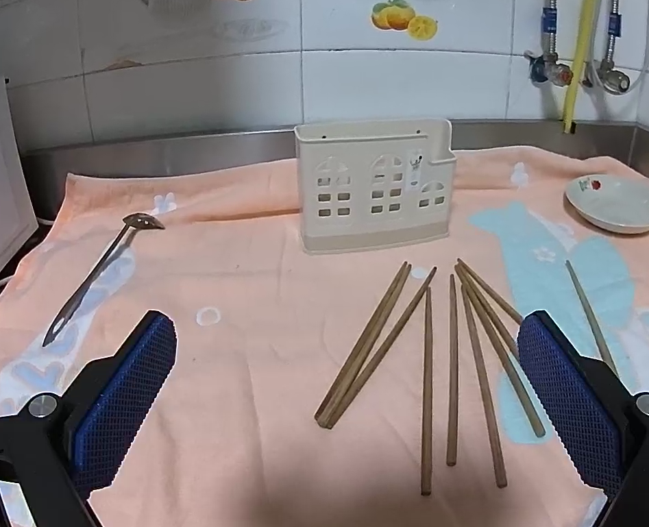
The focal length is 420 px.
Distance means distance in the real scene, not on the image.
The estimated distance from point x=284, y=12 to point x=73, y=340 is 48 centimetres.
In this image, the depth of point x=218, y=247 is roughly 52 centimetres.
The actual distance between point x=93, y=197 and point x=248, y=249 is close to 27 centimetres.
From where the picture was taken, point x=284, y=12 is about 49 centimetres away.
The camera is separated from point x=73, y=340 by 36 centimetres.
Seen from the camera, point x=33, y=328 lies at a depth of 38 centimetres.
